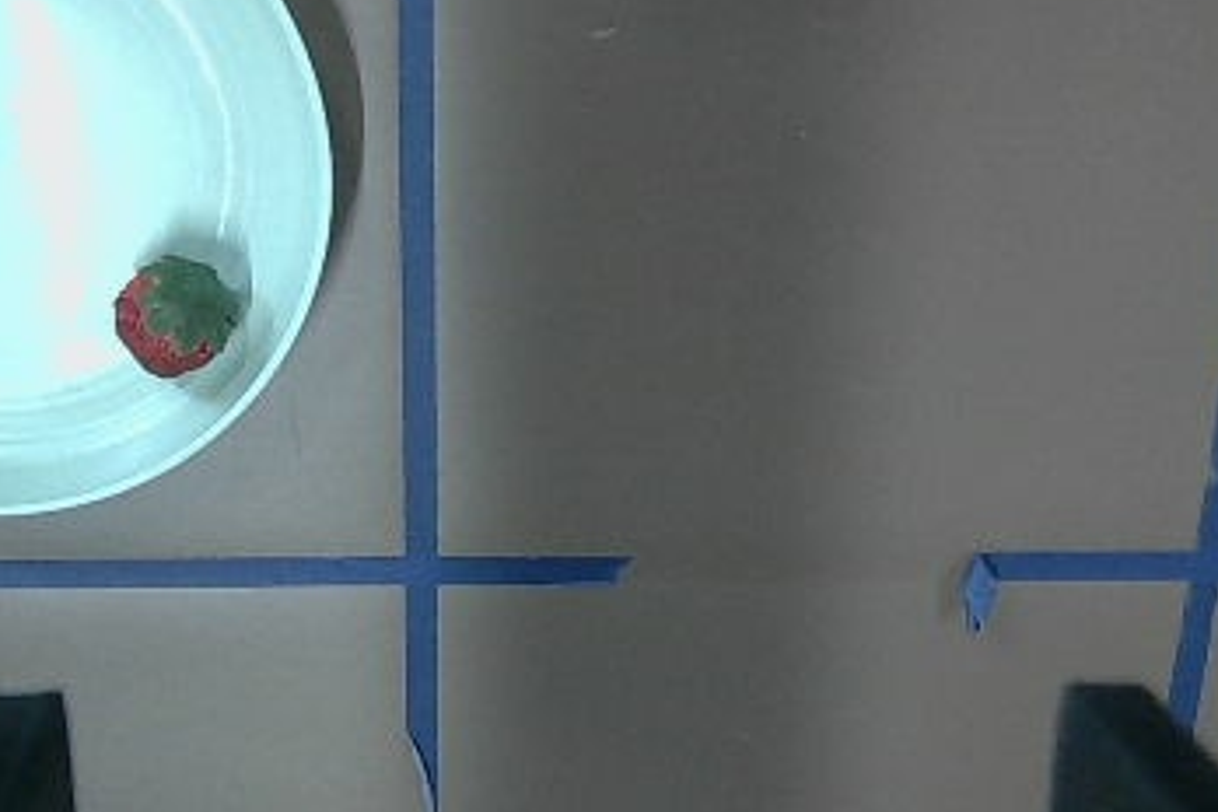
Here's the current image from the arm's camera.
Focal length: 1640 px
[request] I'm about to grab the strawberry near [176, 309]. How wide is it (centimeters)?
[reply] 3.1 cm
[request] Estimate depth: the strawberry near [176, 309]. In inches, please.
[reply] 17.2 in
